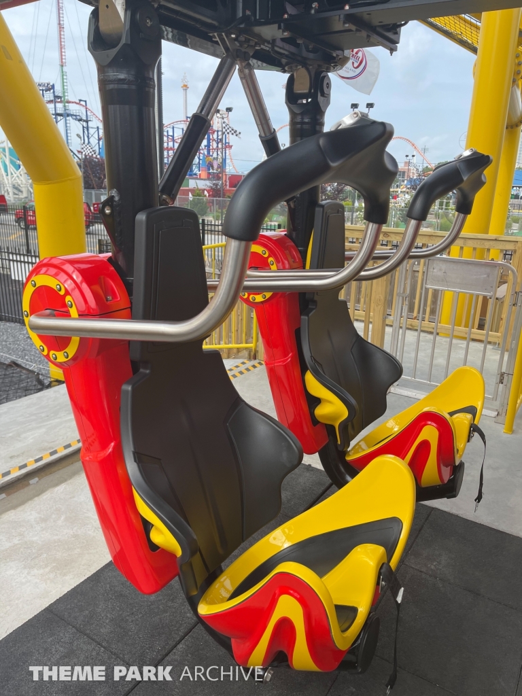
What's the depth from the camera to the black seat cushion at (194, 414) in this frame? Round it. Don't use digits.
Six feet.
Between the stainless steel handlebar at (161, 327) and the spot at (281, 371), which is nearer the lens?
The stainless steel handlebar at (161, 327).
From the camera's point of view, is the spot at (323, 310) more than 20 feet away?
No.
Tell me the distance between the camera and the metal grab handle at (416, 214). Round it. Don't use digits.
Six feet.
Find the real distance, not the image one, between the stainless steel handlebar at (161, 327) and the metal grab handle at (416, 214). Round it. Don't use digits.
Three feet.
